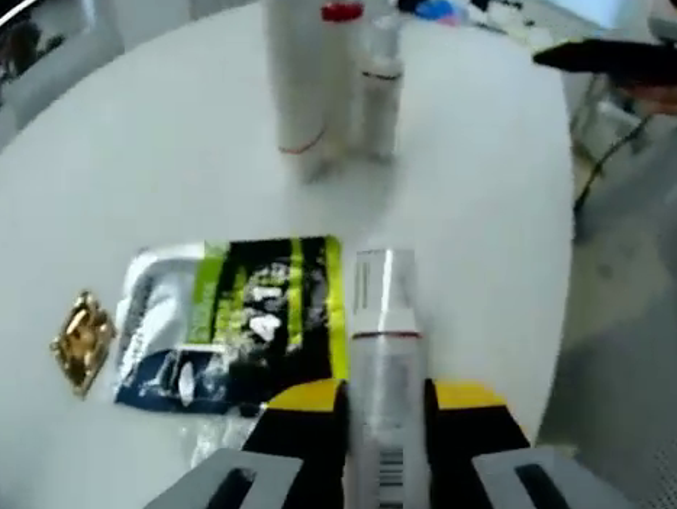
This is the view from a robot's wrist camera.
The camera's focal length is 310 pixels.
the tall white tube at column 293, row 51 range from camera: 6 in
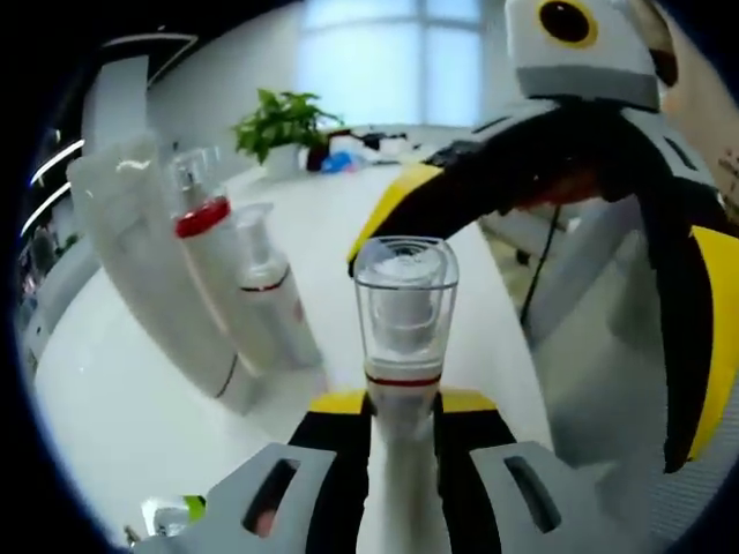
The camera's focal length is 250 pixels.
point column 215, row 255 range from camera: 4 in
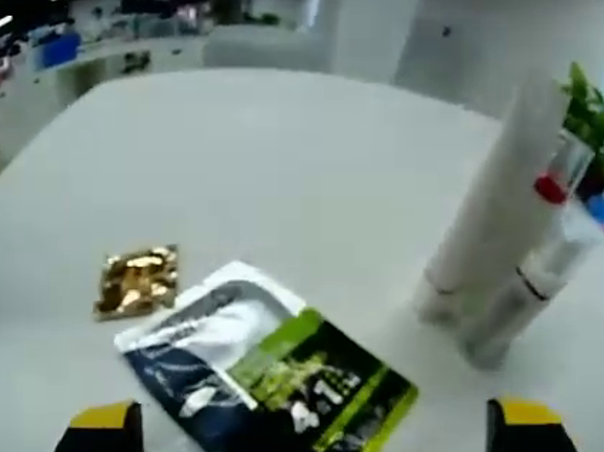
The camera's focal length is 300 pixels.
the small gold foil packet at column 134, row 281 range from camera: 8 in
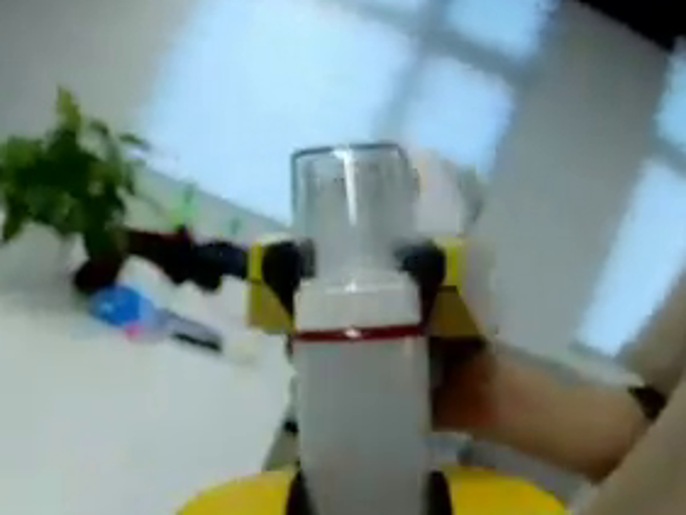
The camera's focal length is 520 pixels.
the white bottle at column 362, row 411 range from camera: 4 in
